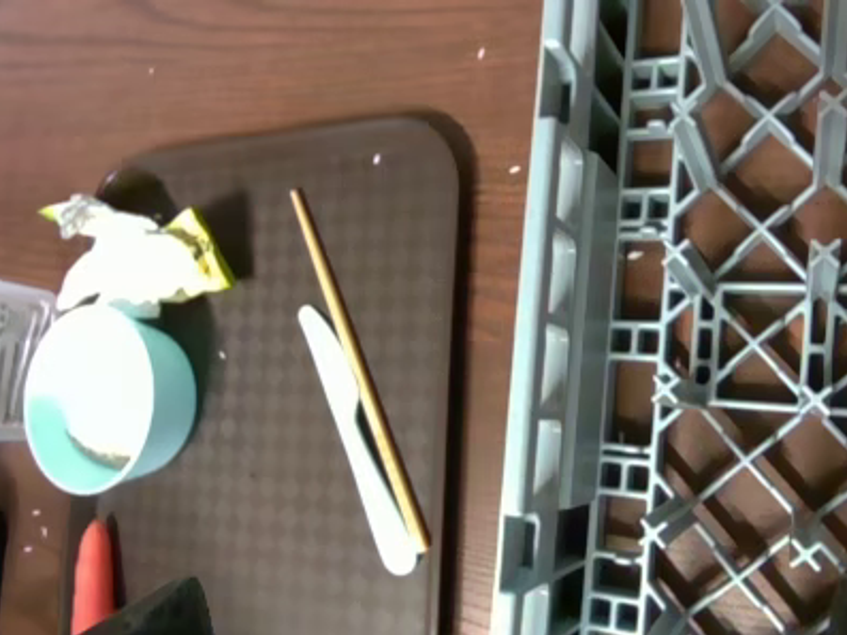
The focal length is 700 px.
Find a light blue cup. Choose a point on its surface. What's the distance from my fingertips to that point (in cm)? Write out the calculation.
Where the fingertips would meet: pixel (523, 634), depth ≈ 9.5 cm
Light blue cup: pixel (112, 365), depth ≈ 45.6 cm
Ahead = object depth - fingertip depth = 45.6 - 9.5 = 36.1 cm
Right of the fingertips ≈ -27.3 cm
Down from the fingertips ≈ -4.5 cm
Total distance = sqrt(ahead^2 + right^2 + down^2) = sqrt(36.1^2 + (-27.3)^2 + (-4.5)^2) = 45.5 cm
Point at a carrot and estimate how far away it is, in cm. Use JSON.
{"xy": [92, 597], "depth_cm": 46.7}
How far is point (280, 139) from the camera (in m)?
0.449
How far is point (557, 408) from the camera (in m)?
0.299
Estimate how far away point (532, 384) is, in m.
0.272
